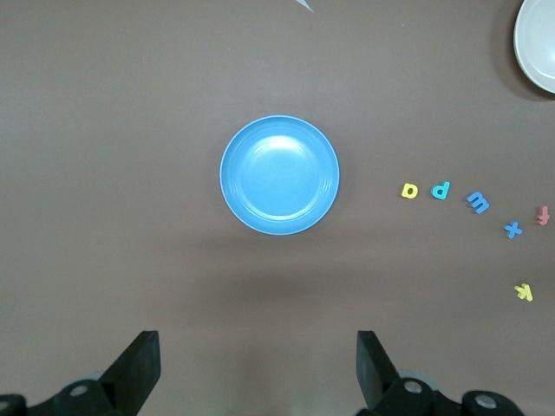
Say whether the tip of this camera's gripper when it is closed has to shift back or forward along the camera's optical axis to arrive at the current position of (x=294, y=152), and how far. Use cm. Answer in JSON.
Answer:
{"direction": "forward", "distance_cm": 39.9}

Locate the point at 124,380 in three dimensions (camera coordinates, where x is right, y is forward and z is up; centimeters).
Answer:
(-5.5, 11.7, -5.9)

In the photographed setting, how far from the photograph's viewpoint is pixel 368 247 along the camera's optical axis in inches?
23.48

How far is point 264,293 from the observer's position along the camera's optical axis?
612 millimetres

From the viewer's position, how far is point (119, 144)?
57.1cm

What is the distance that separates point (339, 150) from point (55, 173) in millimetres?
493

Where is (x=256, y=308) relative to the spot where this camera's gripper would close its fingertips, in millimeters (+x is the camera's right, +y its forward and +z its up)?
(-34, 452, -116)

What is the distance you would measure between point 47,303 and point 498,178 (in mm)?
842

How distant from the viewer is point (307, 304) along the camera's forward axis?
24.19 inches

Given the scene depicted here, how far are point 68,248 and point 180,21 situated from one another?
0.439 metres

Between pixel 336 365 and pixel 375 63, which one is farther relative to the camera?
pixel 336 365

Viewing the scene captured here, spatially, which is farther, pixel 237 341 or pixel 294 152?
pixel 237 341

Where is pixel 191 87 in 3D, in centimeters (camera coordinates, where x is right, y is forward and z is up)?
(-14.8, 55.5, 20.7)

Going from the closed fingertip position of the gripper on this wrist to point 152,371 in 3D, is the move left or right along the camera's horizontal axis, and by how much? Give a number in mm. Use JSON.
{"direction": "left", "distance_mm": 44}

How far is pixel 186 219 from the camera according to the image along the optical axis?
1.939ft

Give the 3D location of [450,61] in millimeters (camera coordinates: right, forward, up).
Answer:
(279, 545, 245)

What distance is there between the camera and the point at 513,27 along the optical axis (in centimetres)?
53.6

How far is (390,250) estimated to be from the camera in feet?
1.958

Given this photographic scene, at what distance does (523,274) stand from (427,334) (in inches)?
7.93

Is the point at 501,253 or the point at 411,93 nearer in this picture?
the point at 411,93

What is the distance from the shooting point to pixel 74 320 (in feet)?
2.047

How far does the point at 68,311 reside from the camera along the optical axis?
2.038 feet

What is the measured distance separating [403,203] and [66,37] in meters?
0.627

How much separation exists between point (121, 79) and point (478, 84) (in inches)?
23.25

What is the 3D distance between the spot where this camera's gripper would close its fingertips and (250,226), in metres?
0.409
